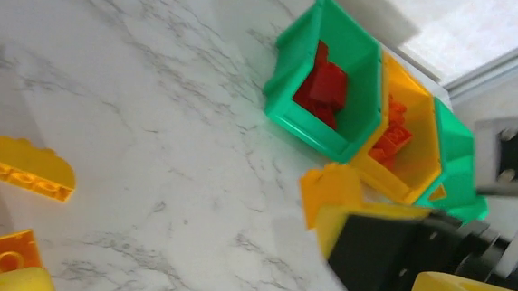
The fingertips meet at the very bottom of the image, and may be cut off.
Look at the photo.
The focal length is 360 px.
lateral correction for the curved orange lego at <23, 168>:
left
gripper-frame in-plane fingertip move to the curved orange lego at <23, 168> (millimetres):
134 to the left and 32 down
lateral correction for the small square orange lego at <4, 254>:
left
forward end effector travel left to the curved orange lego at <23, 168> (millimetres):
126
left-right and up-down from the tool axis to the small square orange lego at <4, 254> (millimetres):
127 to the left and 60 down
